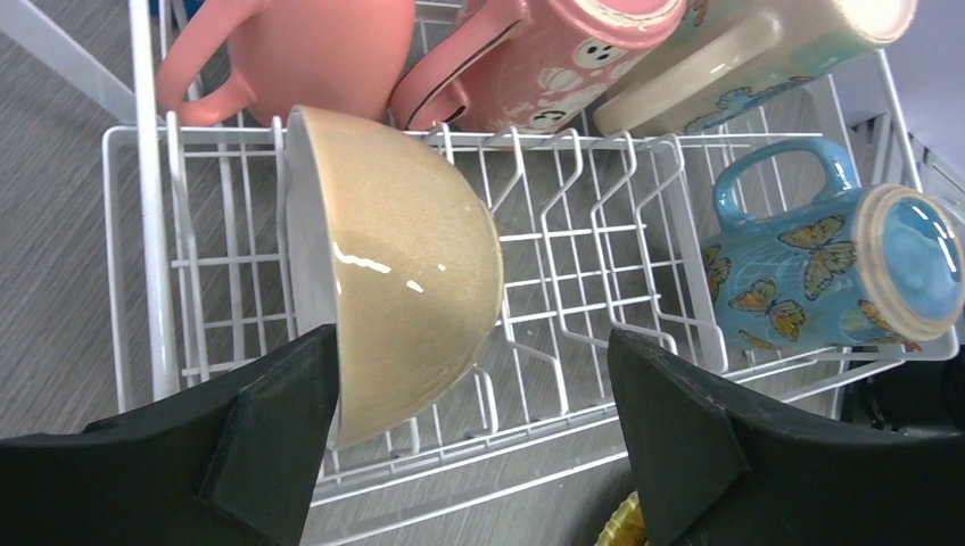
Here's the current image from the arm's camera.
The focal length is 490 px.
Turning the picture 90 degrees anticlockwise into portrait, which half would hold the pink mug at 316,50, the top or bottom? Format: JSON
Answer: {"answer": "bottom"}
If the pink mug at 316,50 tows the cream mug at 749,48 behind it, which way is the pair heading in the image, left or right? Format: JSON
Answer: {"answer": "left"}
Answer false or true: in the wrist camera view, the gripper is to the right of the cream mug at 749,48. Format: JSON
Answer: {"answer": "false"}
